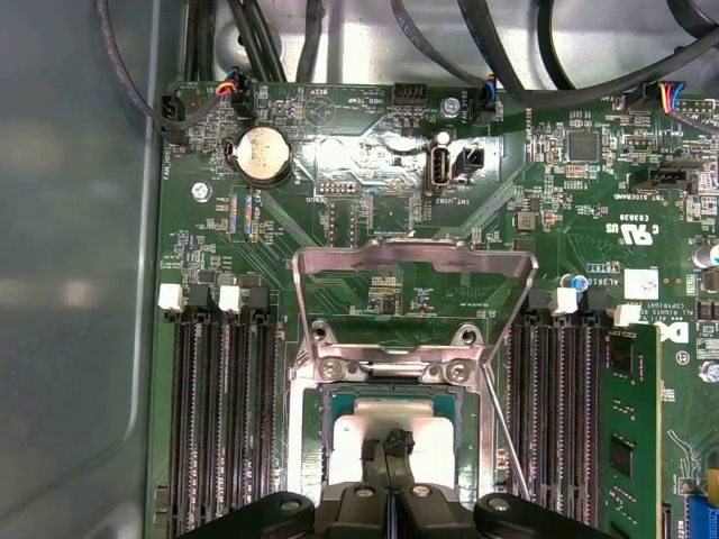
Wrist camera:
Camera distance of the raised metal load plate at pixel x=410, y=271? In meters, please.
From where the picture was taken, the raised metal load plate at pixel x=410, y=271 is about 0.169 meters away.

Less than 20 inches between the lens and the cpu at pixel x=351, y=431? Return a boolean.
True

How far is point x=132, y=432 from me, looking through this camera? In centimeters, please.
Relative to the camera, point x=132, y=432 sits at a depth of 15.8 centimeters.

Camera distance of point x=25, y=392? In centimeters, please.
Looking through the camera, point x=25, y=392 is about 10.7 centimeters away.

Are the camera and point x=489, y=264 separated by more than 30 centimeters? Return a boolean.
False

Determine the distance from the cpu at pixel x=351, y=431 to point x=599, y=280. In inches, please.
The segment joining the cpu at pixel x=351, y=431 and point x=599, y=280 has a length of 4.3 inches.

